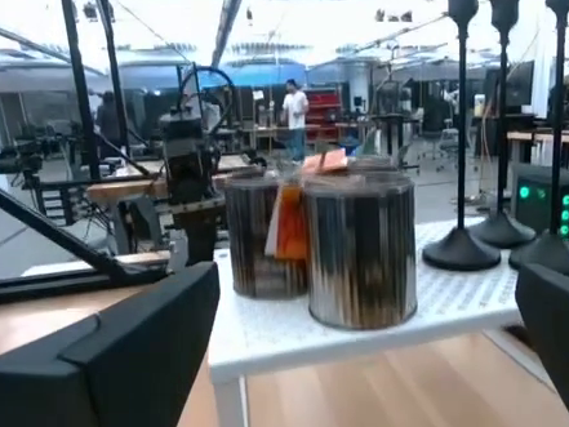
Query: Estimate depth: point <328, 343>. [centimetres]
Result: 25.4 centimetres
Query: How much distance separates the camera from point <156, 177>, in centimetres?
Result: 197.8 centimetres
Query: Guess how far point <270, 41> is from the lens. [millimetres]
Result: 4383 millimetres
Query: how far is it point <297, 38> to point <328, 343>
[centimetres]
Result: 455.4 centimetres
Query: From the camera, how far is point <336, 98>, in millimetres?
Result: 4570 millimetres
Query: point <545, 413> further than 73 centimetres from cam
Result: No
